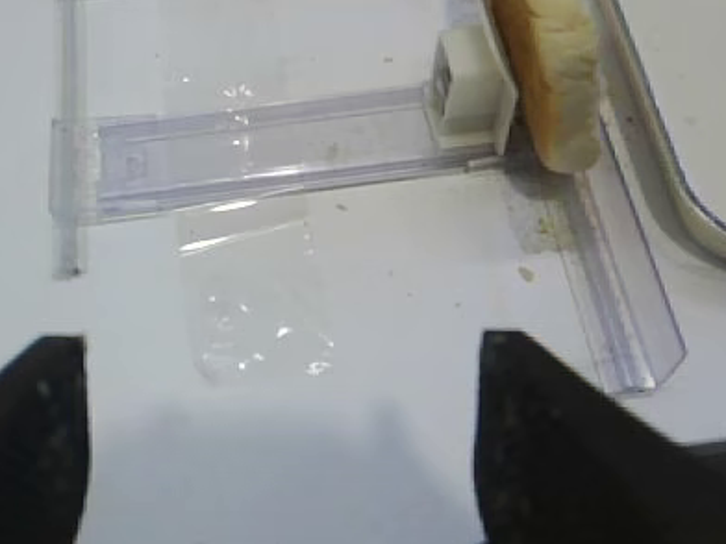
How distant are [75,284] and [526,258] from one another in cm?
14.6

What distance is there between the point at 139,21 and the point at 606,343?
20.2cm

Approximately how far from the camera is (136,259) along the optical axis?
294 millimetres

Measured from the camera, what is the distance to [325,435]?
273 mm

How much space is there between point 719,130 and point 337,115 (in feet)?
0.423

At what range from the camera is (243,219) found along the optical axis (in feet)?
0.989

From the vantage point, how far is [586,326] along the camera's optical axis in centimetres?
29.1

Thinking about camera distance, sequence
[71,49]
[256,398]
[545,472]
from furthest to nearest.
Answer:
1. [71,49]
2. [256,398]
3. [545,472]

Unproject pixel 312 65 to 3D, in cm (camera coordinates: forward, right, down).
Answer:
(32.9, -1.8, -7.6)

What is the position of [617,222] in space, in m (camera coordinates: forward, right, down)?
(0.306, 0.083, -0.017)

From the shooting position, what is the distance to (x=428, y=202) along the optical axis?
12.07 inches

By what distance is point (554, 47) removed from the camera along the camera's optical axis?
0.794 feet

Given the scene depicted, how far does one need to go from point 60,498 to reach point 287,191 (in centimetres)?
20.8

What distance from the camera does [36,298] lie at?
28.7 centimetres

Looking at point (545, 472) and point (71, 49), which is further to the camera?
point (71, 49)

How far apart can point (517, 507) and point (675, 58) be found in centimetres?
26.4

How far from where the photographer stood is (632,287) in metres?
0.297

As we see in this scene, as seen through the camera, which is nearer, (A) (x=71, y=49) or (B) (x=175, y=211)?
(B) (x=175, y=211)

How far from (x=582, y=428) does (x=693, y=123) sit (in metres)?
0.253

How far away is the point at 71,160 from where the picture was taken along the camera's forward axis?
308mm

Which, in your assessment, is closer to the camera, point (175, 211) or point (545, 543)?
point (545, 543)

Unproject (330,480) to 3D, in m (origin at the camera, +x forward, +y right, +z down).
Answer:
(0.268, -0.010, 0.059)

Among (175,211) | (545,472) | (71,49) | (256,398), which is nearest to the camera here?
(545,472)
